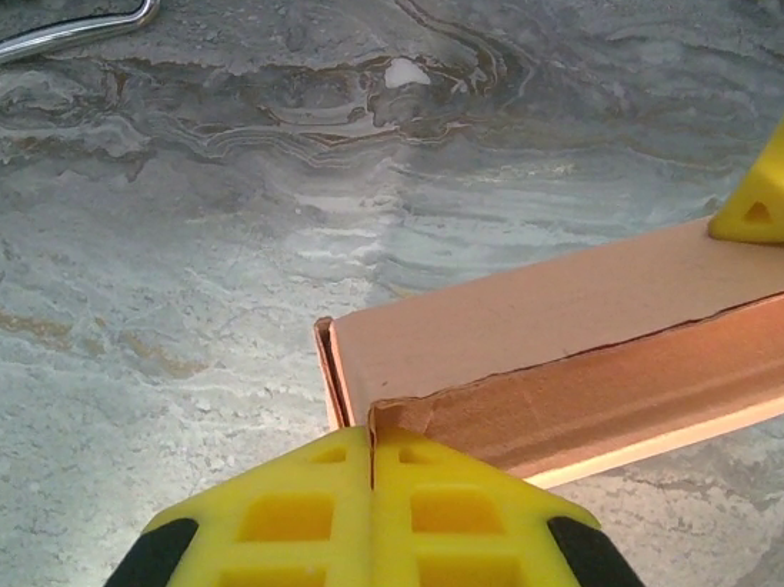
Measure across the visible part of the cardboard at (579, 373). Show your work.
Physical span: about 4.5 cm
Endpoints: (550, 260), (605, 468)
Span in pixels = sqrt((605 - 550)^2 + (468 - 260)^2) = 215 px
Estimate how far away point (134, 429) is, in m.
0.199
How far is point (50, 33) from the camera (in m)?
0.258
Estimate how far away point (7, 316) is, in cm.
21.3
